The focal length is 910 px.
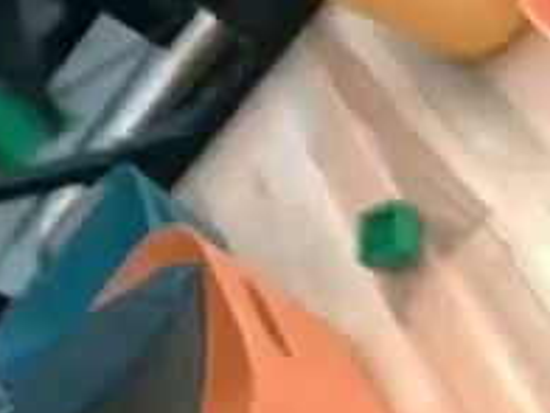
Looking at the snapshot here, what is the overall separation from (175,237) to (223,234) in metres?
0.20

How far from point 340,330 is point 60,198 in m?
0.46

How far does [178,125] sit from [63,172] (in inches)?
3.98

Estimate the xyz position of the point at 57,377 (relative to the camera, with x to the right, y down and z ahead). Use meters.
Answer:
(-0.018, 0.014, 0.078)

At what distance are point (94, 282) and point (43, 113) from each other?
38.8cm

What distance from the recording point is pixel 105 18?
3.515 feet

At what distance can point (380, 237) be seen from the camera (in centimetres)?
52.9

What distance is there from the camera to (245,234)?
0.68m

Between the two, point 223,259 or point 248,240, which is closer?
point 223,259

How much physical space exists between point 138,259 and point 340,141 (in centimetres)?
17.5

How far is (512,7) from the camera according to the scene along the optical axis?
0.51 metres

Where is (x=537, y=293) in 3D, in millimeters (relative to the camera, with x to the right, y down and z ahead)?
(131, 43, 447)

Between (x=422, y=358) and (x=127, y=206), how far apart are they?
0.30 m

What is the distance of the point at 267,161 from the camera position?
27.32 inches

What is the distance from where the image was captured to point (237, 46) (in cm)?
76.7

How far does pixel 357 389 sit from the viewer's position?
1.557ft

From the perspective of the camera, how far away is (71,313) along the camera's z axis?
75.0cm

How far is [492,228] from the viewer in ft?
1.60

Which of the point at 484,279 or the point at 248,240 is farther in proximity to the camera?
the point at 248,240

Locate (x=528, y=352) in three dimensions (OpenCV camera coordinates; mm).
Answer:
(124, 71, 438)

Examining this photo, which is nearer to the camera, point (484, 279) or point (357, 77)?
point (484, 279)
